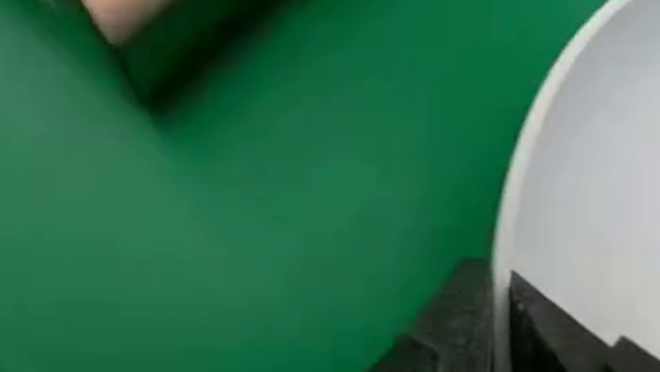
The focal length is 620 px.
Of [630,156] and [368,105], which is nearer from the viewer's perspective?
[630,156]

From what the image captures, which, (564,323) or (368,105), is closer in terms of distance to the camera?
(564,323)

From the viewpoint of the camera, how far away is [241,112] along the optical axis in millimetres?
159

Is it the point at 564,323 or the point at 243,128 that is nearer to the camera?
the point at 564,323

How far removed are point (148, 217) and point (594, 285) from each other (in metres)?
0.104

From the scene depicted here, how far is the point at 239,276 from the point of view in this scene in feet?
0.481

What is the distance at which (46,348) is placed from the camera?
142 millimetres

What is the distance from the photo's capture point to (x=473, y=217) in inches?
5.93

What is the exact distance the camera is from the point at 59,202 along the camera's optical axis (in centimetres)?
15.2

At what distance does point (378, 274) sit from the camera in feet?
0.481

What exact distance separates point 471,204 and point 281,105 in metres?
0.054

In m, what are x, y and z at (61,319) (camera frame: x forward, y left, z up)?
(0.144, 0.057, -0.029)

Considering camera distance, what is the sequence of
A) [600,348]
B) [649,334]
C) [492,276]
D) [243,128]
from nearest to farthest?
[600,348]
[492,276]
[649,334]
[243,128]

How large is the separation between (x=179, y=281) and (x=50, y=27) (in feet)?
0.243

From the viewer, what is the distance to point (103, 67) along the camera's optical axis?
0.535 feet

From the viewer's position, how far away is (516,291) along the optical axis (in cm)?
8.9

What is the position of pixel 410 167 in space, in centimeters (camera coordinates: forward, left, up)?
(15.5, -2.1, 0.5)

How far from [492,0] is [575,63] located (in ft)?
0.188

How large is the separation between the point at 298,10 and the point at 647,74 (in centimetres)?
9.2

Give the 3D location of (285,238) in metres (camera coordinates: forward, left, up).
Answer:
(0.149, 0.010, -0.012)

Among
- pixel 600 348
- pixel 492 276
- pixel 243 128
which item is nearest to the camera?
pixel 600 348

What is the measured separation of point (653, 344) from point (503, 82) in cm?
7.6

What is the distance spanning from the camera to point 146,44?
0.474ft
